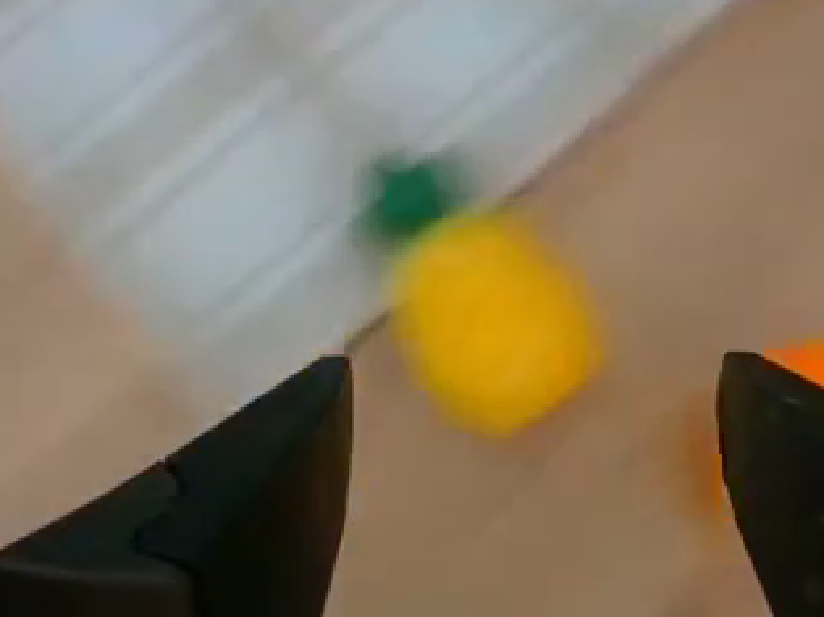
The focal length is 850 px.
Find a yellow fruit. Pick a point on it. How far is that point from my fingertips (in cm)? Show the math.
Where the fingertips would meet: at (514, 391), depth ≈ 11.0 cm
Yellow fruit: at (492, 319), depth ≈ 19.8 cm
Ahead = object depth - fingertip depth = 19.8 - 11.0 = 8.8 cm
Right of the fingertips ≈ 0.3 cm
Down from the fingertips ≈ -0.1 cm
Total distance = √(ahead² + right² + down²) = √(8.8² + 0.3² + (-0.1)²) = 8.8 cm
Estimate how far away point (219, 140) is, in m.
0.217
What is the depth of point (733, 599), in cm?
19.9
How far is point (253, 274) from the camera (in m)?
0.211
